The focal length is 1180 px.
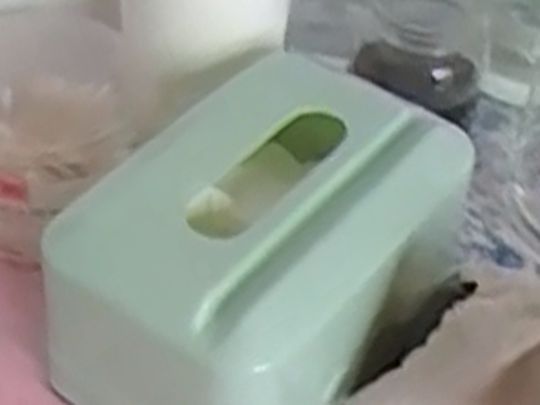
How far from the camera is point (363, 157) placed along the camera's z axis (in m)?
0.504

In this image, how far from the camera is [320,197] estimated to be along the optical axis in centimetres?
48.5

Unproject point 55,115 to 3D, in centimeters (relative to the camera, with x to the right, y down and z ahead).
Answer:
(-10.8, -4.3, 59.3)

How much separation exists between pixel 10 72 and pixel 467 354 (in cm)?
29.9

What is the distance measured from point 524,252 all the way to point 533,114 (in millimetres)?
84

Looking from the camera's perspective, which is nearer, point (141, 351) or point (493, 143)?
point (141, 351)

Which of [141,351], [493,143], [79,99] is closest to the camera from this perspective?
[141,351]

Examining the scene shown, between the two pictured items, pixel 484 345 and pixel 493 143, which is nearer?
pixel 484 345

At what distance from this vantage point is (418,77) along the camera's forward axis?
637 mm

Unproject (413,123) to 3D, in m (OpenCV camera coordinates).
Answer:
(0.063, -0.035, 0.525)

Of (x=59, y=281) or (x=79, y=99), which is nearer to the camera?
(x=59, y=281)

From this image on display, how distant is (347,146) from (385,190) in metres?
0.029

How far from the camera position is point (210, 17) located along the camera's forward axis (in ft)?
1.805

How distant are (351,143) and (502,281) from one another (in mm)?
96

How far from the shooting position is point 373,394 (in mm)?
484

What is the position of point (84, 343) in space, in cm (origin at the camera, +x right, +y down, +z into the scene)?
(-7.4, 5.6, 46.7)

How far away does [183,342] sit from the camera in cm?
43.2

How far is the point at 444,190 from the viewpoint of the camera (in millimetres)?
507

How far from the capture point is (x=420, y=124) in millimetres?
525

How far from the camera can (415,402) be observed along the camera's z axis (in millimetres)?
474

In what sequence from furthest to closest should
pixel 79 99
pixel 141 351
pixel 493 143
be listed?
1. pixel 493 143
2. pixel 79 99
3. pixel 141 351

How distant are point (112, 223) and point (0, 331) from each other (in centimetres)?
11.8

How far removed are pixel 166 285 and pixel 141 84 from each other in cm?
15.1
